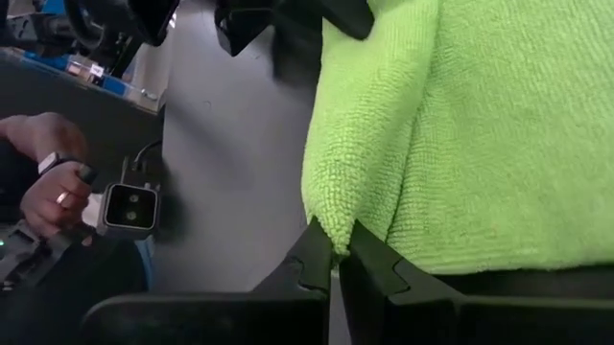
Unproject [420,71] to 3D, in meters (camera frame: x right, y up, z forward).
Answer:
(0.050, 0.045, 0.137)

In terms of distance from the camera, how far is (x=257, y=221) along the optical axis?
20.1 cm

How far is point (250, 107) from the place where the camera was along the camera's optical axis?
243 millimetres

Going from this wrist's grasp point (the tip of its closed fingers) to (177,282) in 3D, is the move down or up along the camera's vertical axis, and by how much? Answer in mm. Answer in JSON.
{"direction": "down", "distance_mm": 70}

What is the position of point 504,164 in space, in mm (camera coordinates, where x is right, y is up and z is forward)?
(73, 4, 115)

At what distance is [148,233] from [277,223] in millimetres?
178

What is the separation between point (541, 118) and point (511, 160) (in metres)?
0.018

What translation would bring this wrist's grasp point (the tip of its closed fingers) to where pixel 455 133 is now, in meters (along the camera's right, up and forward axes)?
(0.052, 0.035, 0.021)

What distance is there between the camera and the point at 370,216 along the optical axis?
117mm

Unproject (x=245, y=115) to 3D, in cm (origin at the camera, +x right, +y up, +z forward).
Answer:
(-4.9, 4.6, 24.7)

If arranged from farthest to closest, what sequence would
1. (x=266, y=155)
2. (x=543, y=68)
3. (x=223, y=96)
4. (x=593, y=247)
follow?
(x=223, y=96)
(x=266, y=155)
(x=543, y=68)
(x=593, y=247)

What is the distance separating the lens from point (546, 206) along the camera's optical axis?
104mm

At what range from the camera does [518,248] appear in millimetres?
104

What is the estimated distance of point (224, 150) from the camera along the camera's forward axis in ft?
0.839

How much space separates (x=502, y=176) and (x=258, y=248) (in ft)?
0.451

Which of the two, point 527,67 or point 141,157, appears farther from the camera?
point 141,157

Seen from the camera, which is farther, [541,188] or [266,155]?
[266,155]

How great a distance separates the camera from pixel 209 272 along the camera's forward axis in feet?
0.738

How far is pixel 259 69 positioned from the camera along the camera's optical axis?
0.821ft

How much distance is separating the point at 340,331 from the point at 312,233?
7.6 cm

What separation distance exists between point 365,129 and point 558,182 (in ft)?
0.219

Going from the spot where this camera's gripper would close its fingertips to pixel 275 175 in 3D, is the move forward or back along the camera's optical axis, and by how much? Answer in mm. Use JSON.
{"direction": "forward", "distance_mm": 91}

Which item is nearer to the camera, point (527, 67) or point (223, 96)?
point (527, 67)

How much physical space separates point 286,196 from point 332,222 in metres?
0.096

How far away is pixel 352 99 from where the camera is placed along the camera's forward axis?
0.416 ft

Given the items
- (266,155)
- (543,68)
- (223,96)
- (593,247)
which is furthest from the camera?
(223,96)

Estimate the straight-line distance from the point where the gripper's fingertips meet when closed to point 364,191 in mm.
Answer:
16
